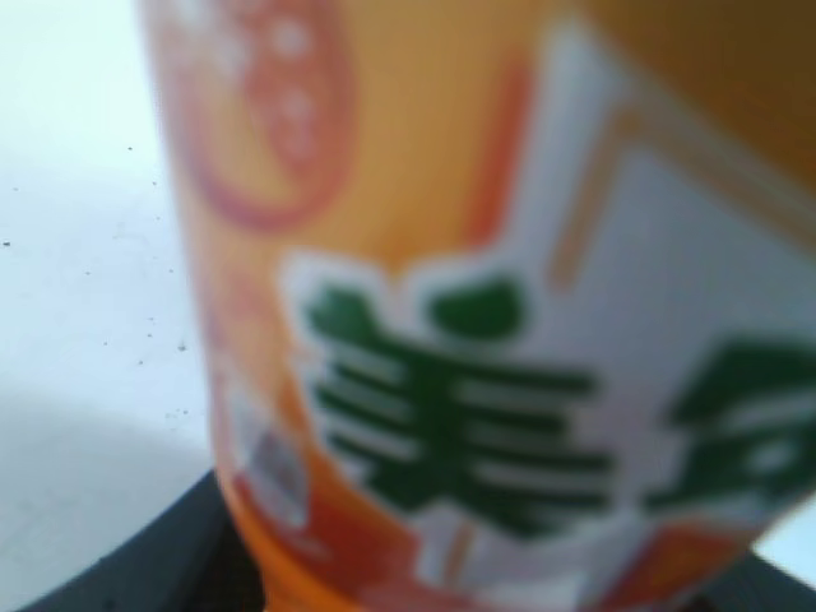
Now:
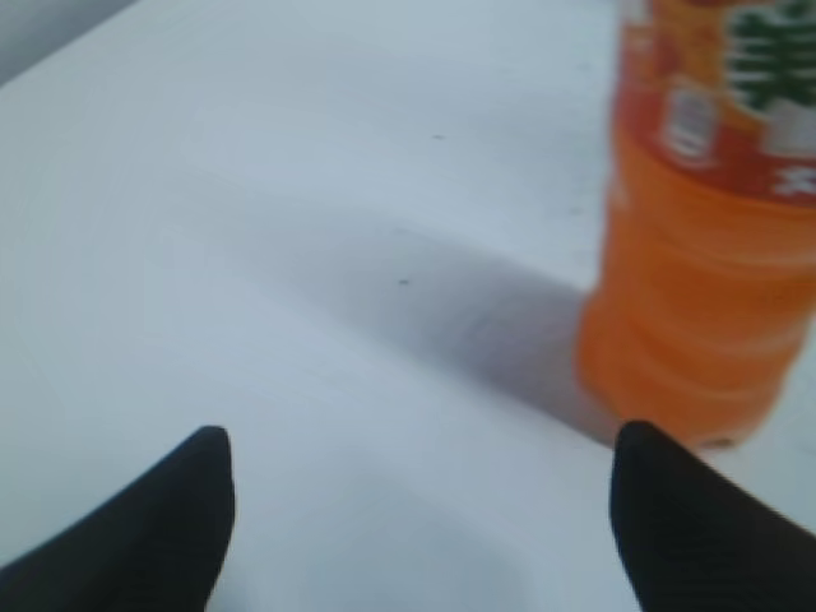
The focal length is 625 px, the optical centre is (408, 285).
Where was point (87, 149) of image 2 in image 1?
out of view
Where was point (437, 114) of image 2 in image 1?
out of view
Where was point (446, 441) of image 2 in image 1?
out of view
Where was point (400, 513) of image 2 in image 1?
out of view
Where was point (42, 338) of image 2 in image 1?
out of view
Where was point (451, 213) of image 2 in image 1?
out of view
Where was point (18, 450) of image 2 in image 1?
out of view
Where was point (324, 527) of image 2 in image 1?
out of view
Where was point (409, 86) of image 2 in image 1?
out of view
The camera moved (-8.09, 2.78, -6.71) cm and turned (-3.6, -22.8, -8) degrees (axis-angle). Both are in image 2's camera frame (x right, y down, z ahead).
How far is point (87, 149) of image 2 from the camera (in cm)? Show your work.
Same point in image 1: out of view, so can't triangulate
Depth by eye: about 36.2 cm
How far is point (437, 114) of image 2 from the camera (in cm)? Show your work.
Same point in image 1: out of view, so can't triangulate
Depth by eye: about 34.5 cm
